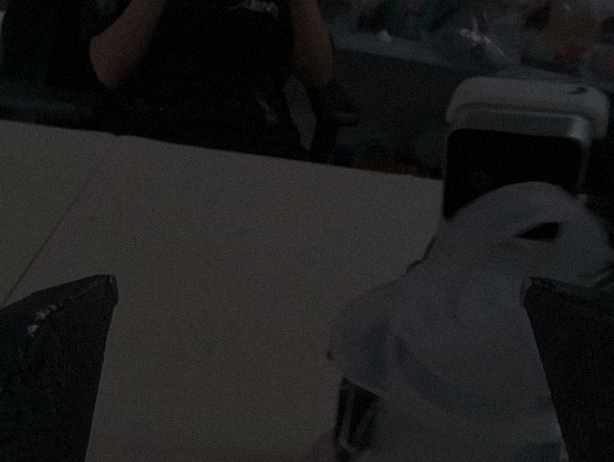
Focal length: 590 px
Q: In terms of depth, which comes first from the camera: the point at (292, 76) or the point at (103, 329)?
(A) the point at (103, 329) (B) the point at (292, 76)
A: (A)
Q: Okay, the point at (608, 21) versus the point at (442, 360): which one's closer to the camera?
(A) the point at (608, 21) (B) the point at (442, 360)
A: (B)
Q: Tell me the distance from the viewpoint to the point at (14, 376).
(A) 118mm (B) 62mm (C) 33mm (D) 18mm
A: (B)
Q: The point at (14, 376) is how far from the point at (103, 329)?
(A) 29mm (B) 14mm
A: (A)
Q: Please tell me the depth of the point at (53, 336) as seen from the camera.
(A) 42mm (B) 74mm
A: (B)
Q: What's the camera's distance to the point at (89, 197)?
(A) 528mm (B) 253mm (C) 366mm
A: (A)
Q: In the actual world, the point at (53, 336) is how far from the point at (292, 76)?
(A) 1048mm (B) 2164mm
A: (A)
